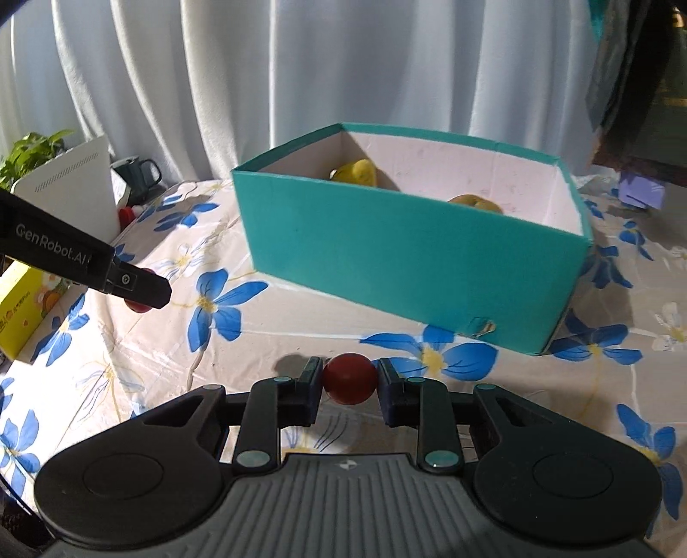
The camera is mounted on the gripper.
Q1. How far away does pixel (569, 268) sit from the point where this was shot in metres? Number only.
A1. 0.168

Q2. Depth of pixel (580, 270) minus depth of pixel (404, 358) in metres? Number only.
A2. -0.067

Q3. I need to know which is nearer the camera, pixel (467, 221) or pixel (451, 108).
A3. pixel (467, 221)

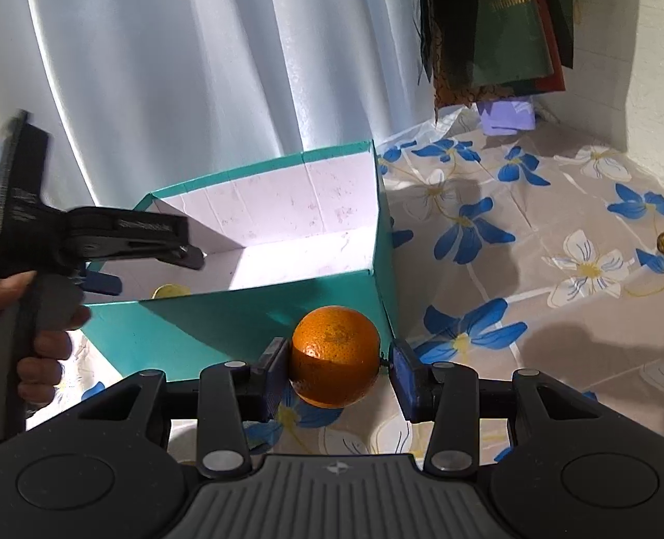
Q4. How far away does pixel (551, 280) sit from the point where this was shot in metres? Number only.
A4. 0.318

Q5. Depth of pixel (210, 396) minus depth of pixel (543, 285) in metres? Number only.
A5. -0.238

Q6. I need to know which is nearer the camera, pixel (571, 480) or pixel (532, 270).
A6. pixel (571, 480)

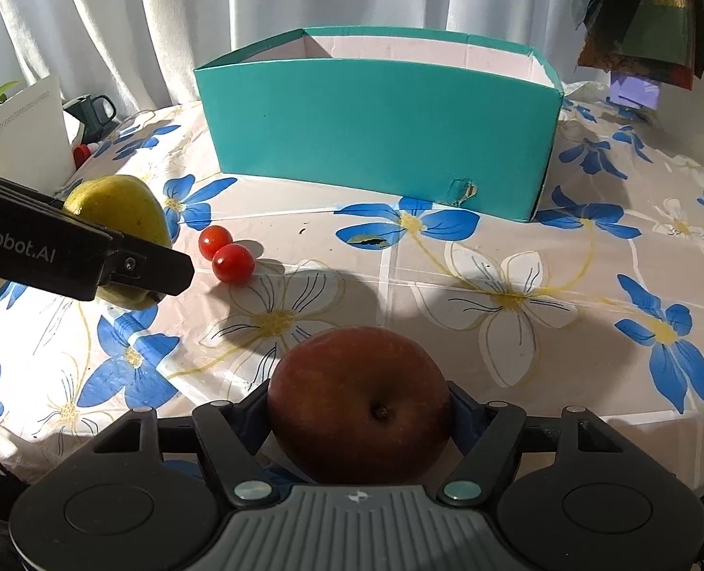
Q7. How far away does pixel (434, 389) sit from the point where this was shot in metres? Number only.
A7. 0.106

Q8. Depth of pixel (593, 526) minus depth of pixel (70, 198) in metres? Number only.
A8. -0.083

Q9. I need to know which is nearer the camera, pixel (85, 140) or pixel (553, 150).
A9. pixel (553, 150)

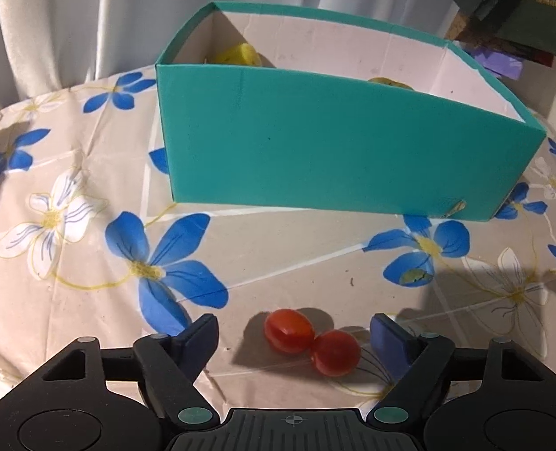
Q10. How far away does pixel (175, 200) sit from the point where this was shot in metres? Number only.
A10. 0.243

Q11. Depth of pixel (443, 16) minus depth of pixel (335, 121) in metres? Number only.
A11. 0.344

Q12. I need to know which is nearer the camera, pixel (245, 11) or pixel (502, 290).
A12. pixel (502, 290)

